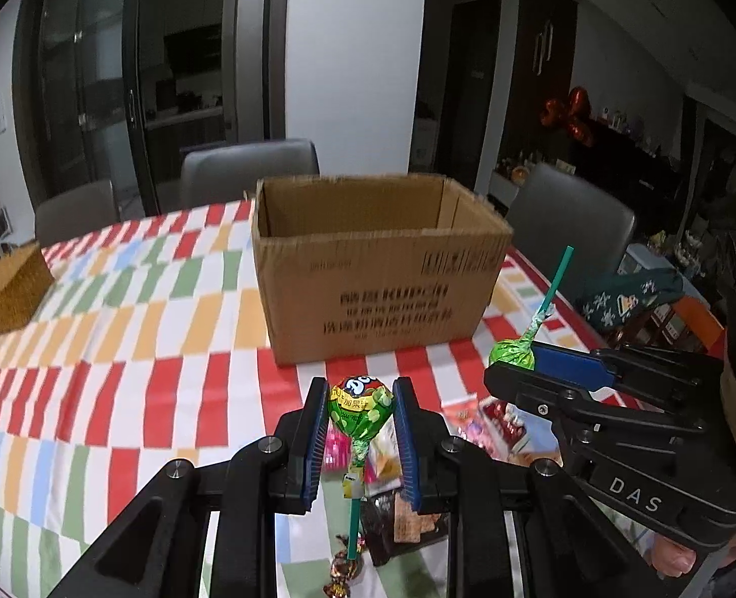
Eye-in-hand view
**Question:** The surface at (494, 264) and the surface at (318, 413): which one is nearer to the camera? Reply in plain English.
**Answer:** The surface at (318, 413) sits closer.

**Question:** Compare the depth of the surface at (498, 144) and the surface at (314, 216). Which is farther? Reply in plain English.
**Answer:** The farther one is the surface at (498, 144).

**Question:** I'd like to know the distance between the surface at (494, 264) and the surface at (535, 323). Reply in plain English.
**Answer:** About 16 centimetres, straight-line.

**Question:** Which of the surface at (535, 323) and the surface at (210, 100) is at the greater distance from the camera? Reply in plain English.
**Answer:** The surface at (210, 100) lies farther out.

**Question:** Checking: how far is the surface at (372, 426) from my camera right now? Reply in plain English.
**Answer:** The camera is 10 centimetres from the surface at (372, 426).

